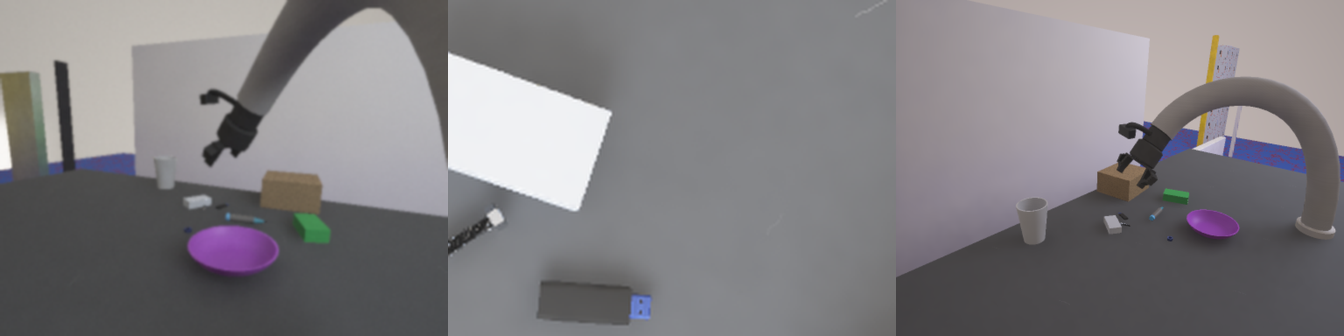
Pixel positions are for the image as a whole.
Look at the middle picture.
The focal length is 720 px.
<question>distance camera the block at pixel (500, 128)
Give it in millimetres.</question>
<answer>Around 221 mm.</answer>
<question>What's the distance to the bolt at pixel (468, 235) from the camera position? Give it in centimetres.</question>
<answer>Around 22.8 cm.</answer>
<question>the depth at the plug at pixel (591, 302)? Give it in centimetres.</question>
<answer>Around 23.5 cm.</answer>
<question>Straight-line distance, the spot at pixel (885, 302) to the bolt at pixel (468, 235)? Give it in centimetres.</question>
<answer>Around 15.0 cm.</answer>
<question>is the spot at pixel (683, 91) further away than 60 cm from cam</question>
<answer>Nope.</answer>
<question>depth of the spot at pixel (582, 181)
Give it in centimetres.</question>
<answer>Around 22.6 cm.</answer>
